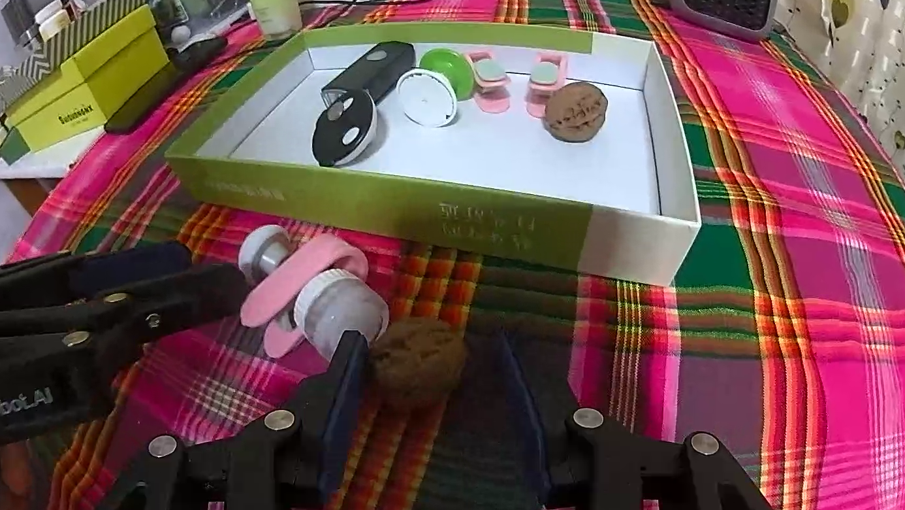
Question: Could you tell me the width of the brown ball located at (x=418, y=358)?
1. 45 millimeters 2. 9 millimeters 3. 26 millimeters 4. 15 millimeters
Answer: 3. 26 millimeters

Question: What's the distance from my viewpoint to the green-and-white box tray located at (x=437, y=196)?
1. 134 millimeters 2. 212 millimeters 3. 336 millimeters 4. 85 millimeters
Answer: 1. 134 millimeters

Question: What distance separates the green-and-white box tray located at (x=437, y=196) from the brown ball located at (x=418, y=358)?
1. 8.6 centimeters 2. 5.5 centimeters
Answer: 2. 5.5 centimeters

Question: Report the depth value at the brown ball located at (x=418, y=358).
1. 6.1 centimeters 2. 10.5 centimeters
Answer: 2. 10.5 centimeters

